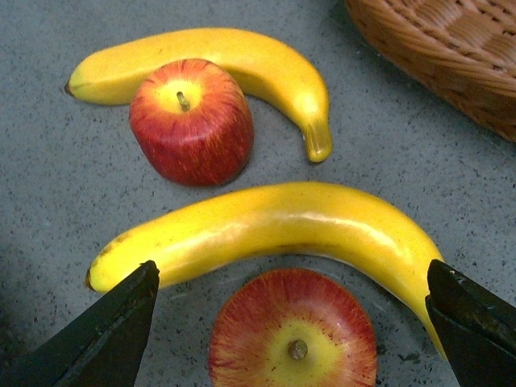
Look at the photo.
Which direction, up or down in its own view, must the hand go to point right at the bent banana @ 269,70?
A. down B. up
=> B
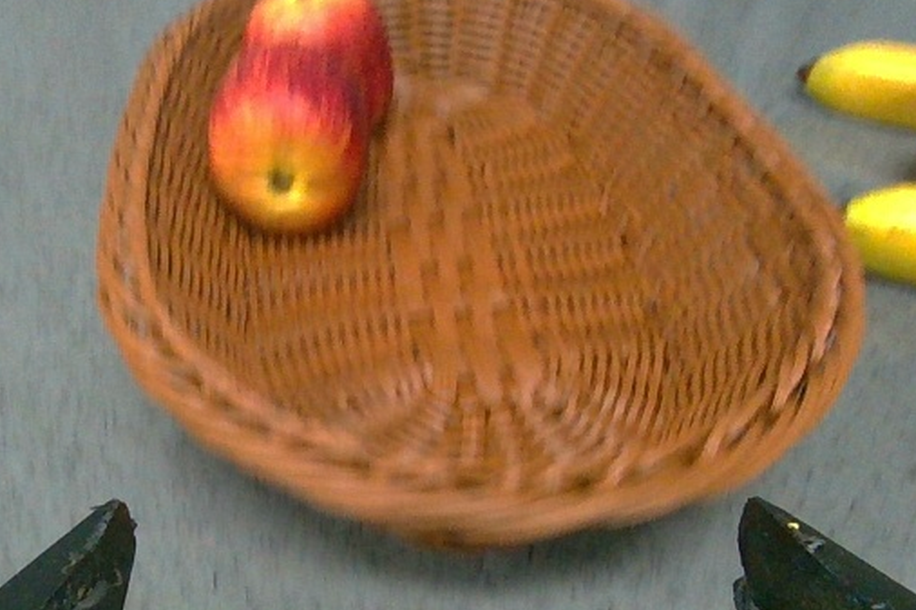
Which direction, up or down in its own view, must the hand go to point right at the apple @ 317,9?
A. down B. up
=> B
